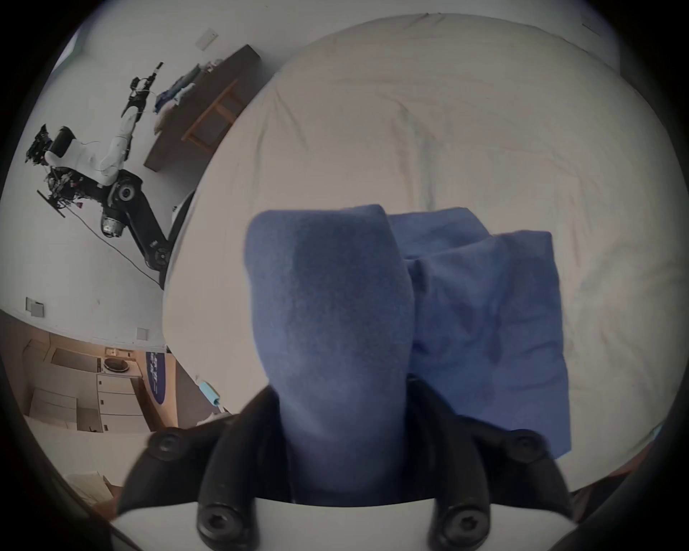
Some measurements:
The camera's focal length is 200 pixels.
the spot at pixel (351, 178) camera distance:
12in
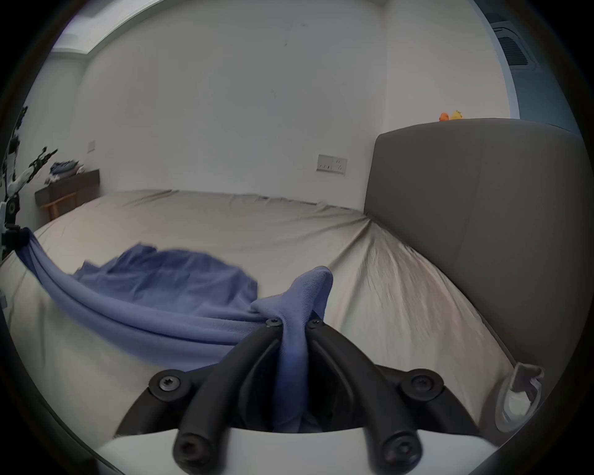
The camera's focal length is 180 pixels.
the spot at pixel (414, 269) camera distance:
17in
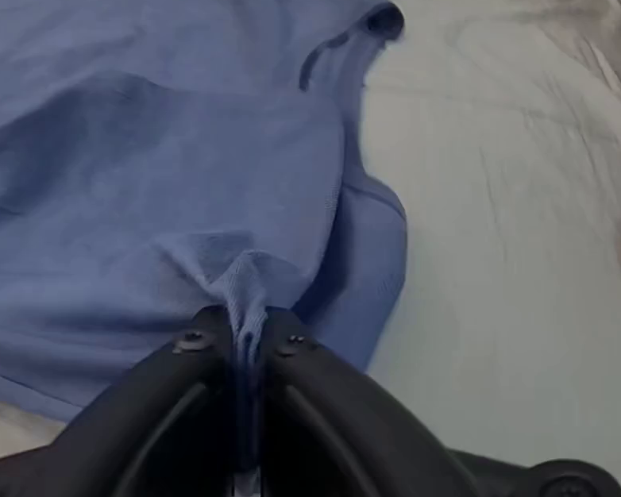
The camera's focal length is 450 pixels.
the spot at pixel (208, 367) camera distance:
3in
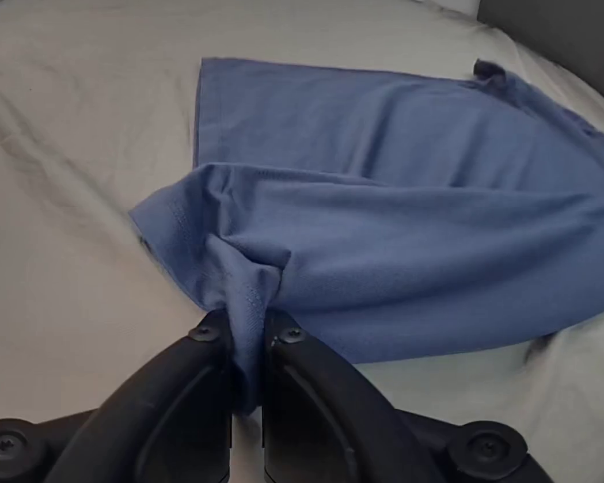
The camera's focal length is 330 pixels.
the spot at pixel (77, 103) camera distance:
10in
